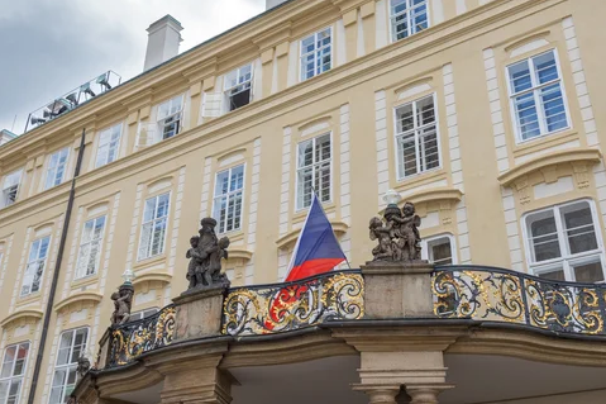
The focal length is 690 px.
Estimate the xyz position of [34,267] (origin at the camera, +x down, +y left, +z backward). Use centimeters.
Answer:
(223, 909, -2368)

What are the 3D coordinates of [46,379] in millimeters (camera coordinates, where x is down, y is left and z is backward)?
(5209, 7551, -20604)

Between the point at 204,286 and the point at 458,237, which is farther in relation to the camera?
the point at 458,237

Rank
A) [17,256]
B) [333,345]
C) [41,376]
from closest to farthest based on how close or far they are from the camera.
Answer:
[333,345]
[41,376]
[17,256]

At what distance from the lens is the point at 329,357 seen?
32.5ft

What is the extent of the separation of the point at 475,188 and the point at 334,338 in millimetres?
6167

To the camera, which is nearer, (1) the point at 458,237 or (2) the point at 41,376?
(1) the point at 458,237

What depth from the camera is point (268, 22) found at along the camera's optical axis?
20565mm

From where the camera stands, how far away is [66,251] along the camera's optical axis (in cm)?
2275

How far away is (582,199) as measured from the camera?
1296 centimetres

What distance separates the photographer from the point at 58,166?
25568mm

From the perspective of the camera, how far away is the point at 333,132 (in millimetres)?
17605

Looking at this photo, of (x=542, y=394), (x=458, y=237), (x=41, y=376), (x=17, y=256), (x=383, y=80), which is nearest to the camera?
(x=542, y=394)

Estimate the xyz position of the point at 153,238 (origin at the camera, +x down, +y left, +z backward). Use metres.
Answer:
(1.07, 4.37, -20.29)

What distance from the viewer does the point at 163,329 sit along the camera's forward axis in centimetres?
1148

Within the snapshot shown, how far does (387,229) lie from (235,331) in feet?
9.18

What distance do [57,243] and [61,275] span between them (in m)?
1.40

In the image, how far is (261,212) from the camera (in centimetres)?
1787

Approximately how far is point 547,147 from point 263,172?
25.1ft

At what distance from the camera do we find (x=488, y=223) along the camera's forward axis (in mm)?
13885

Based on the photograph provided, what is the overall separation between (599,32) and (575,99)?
1654mm

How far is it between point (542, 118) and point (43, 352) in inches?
625

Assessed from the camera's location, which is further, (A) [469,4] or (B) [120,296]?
(A) [469,4]
